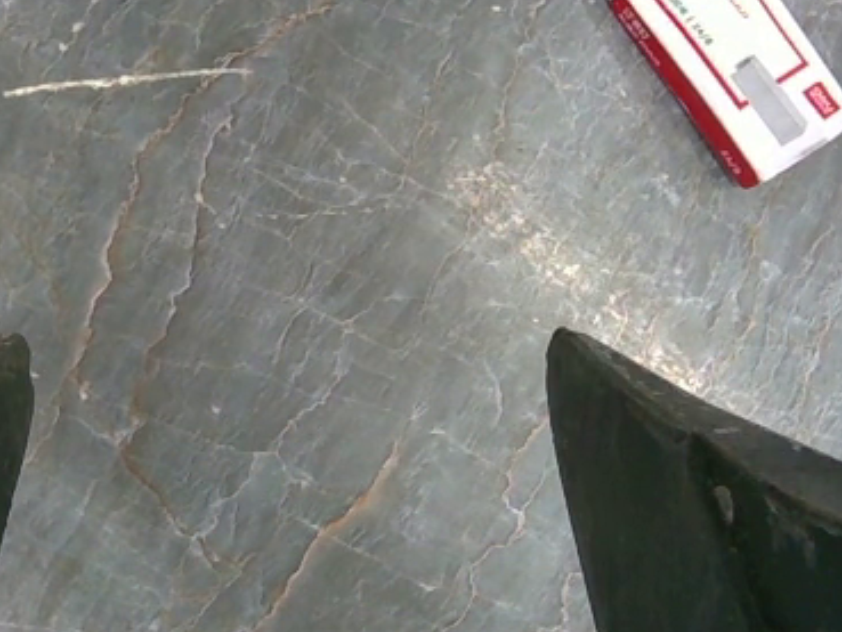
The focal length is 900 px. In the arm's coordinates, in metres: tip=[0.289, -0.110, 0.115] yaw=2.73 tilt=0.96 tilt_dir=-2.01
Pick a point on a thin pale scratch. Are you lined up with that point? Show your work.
Thin pale scratch: at (211, 71)
Going straight down, the gripper lands at: (275, 346)
Offset right in the image ≈ -0.018 m
Offset up in the image ≈ 0.078 m
Image right, in the arm's axes = (cos(yaw), sin(yaw)) = (cos(2.73), sin(2.73)) = (-0.916, 0.400)
Image up, in the arm's axes = (-sin(yaw), cos(yaw)) = (-0.400, -0.916)
Move = offset right * image right + offset up * image up = -0.018 * (-0.916, 0.400) + 0.078 * (-0.400, -0.916) = (-0.015, -0.079) m
New position = tip + move = (0.289, -0.110) + (-0.015, -0.079) = (0.274, -0.189) m
Length of the move = sqrt((-0.015)^2 + (-0.079)^2) = 0.080 m
Lined up (within 0.02 m)? 0.080 >= 0.02, so no
